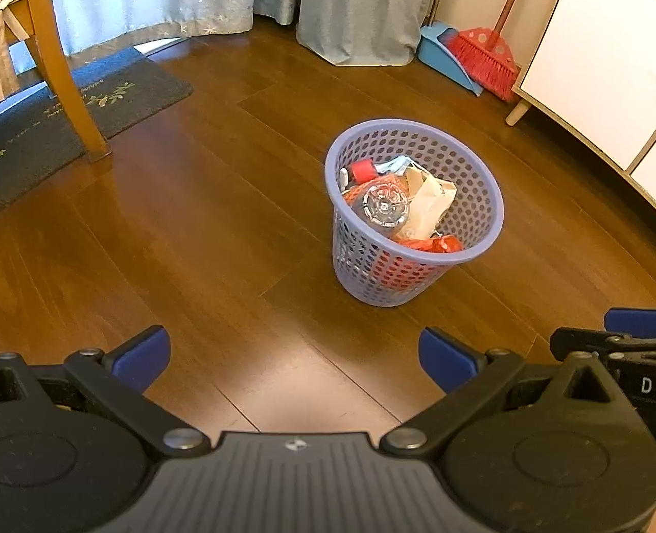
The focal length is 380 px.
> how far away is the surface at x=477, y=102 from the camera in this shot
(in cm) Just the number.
101.5
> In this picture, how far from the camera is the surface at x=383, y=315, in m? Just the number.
0.627
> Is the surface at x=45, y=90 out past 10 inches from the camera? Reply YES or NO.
YES.
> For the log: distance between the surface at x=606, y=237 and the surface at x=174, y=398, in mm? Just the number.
1061
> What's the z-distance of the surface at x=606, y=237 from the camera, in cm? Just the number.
83.2
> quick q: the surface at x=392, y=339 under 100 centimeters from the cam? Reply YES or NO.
YES.
